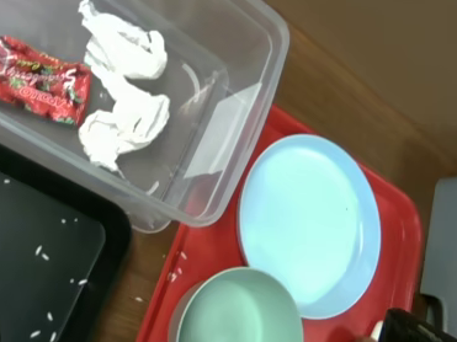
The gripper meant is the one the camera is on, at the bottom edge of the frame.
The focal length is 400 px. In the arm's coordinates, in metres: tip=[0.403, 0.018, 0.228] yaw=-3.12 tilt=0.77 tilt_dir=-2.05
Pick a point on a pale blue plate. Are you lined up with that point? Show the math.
Pale blue plate: at (307, 212)
Spot straight below the gripper: (54, 286)
Gap right in the image: about 0.250 m
Gap up in the image: about 0.076 m
Image right, in the arm's axes = (cos(yaw), sin(yaw)) = (cos(-3.12), sin(-3.12)) = (-1.000, -0.022)
Image up, in the arm's axes = (-sin(yaw), cos(yaw)) = (0.022, -1.000)
Move = gap right * image right + gap up * image up = 0.250 * (-1.000, -0.022) + 0.076 * (0.022, -1.000) = (-0.248, -0.082) m
New position = tip + move = (0.403, 0.018) + (-0.248, -0.082) = (0.155, -0.064) m
Distance to move = sqrt((-0.248)^2 + (-0.082)^2) = 0.261 m
Lined up (within 0.02 m)? 0.261 >= 0.02, so no
